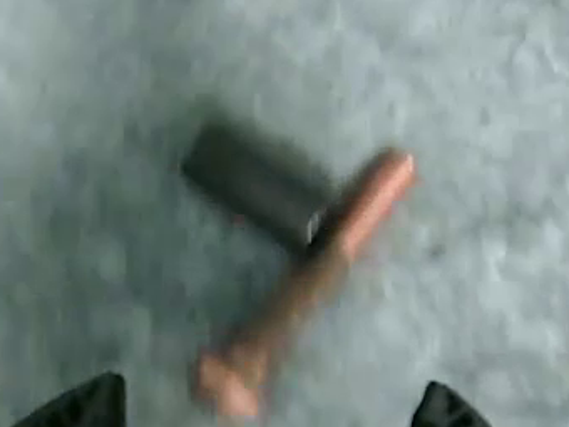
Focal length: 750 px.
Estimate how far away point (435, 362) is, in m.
0.172
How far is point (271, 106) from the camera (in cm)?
18.7
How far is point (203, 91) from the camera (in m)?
0.189
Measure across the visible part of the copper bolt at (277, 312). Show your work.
Real size ≈ 7.4 cm
Edges: (214, 408), (385, 151)
Size in pixels = √((385 − 214)² + (408 − 151)²) = 309 px
